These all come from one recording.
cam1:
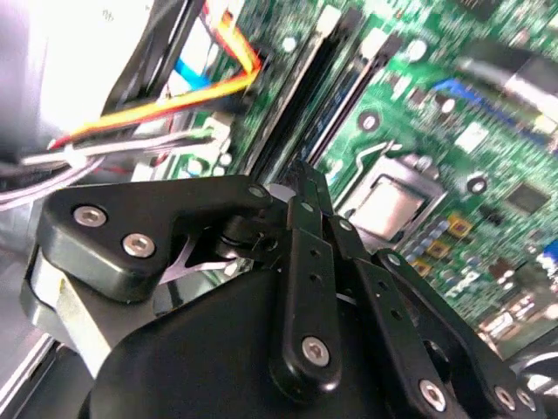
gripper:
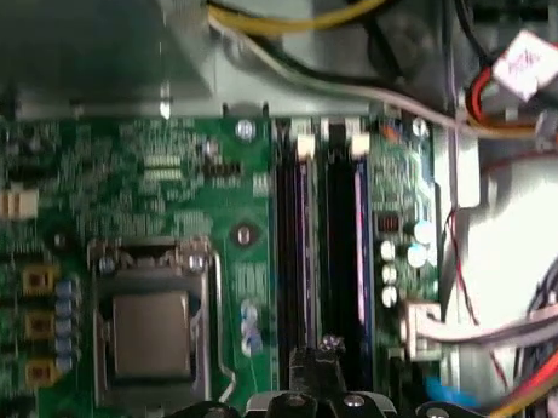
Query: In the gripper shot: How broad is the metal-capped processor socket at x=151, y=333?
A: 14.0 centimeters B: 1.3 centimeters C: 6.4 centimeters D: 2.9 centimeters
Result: D
